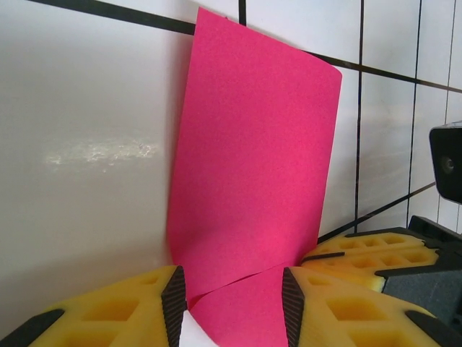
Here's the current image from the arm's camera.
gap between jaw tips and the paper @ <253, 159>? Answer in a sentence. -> The straight-line distance between the gripper tips and the paper @ <253, 159> is 4.9 centimeters.
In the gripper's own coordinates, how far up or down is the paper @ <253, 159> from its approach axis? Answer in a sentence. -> The TCP, moving up or down in gripper coordinates to center on the paper @ <253, 159>, needs to go 2.5 centimeters up.
